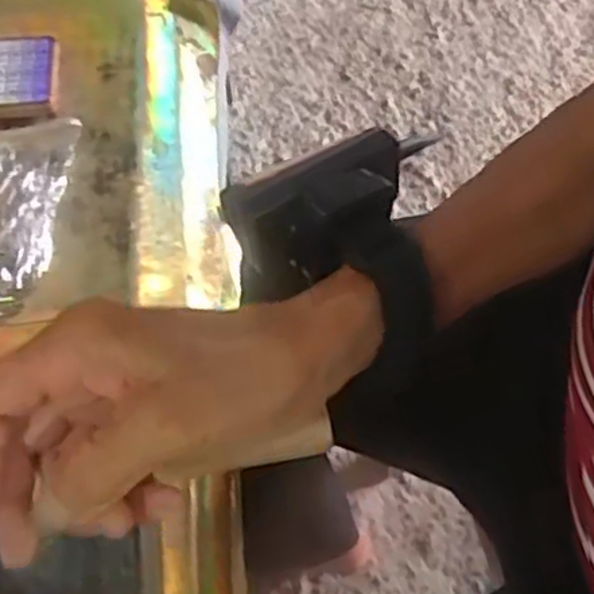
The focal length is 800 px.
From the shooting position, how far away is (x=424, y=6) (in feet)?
4.142

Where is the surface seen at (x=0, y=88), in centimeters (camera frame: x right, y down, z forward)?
(-17.3, -12.3, 47.6)

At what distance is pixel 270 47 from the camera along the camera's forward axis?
1234 mm

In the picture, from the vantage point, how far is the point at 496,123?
113.8cm

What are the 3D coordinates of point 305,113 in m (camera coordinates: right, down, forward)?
(0.013, -0.272, 1.173)

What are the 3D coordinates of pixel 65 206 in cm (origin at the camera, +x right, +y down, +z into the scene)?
(-12.8, -5.1, 45.5)

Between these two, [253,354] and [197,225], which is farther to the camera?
[197,225]

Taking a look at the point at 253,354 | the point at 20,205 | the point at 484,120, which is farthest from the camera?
the point at 484,120

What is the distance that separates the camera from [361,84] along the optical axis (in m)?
1.202

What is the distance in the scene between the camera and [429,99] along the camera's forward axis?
46.48 inches

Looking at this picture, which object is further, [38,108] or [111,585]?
[38,108]

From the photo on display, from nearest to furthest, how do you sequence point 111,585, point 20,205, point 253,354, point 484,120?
1. point 253,354
2. point 111,585
3. point 20,205
4. point 484,120

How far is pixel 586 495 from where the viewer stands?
1.072 feet

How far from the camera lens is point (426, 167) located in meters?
1.124

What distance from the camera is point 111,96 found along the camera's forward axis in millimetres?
492

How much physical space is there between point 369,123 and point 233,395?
974 mm

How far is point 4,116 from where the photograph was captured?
1.568 ft

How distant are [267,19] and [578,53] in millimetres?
494

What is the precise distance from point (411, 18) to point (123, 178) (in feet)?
3.033

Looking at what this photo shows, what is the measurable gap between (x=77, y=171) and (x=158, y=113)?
0.204 feet

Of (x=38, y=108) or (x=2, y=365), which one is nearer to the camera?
(x=2, y=365)

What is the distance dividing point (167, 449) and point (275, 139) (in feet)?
3.108

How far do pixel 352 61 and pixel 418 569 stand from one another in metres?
0.742
